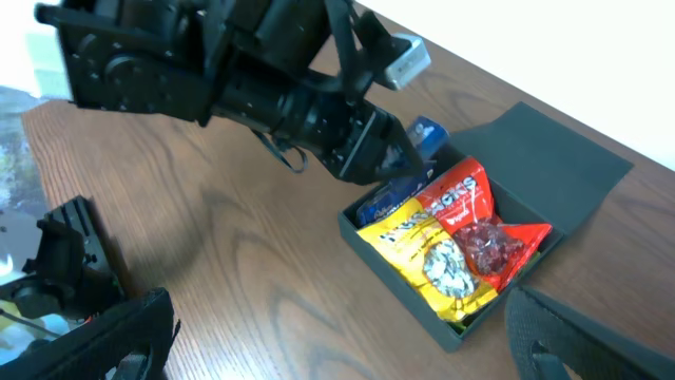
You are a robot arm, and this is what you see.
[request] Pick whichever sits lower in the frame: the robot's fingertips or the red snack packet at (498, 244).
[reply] the robot's fingertips
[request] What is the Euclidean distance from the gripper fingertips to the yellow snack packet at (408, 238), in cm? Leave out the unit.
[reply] 32.7
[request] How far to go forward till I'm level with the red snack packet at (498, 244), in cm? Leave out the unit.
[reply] 27.5
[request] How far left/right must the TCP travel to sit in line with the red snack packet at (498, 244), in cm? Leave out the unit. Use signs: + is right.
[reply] 19.6
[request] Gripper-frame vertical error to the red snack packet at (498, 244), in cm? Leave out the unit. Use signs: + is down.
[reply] 16.1
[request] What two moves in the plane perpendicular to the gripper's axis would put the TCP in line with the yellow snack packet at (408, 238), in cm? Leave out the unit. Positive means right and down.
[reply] 8.7, 15.3
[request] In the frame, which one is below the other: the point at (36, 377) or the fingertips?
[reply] the point at (36, 377)
